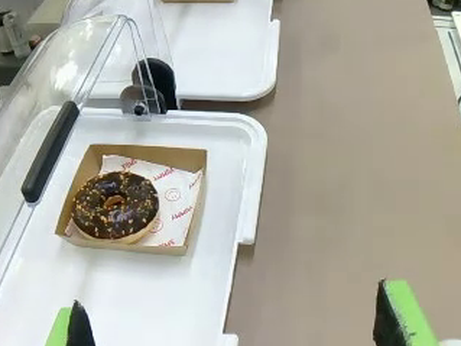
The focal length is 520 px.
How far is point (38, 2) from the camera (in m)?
2.702
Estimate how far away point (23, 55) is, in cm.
170.3
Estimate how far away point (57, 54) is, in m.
0.523
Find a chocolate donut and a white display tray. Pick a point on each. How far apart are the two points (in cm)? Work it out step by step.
Chocolate donut: pixel (116, 209), depth ≈ 54.5 cm
White display tray: pixel (156, 307), depth ≈ 48.0 cm
Difference in the image plane ≈ 9.8 cm
Depth difference = 54.5 − 48.0 = 6.5 cm
Total distance = √(difference in the image plane² + depth difference²) = √(9.8² + 6.5²) = 11.8 cm
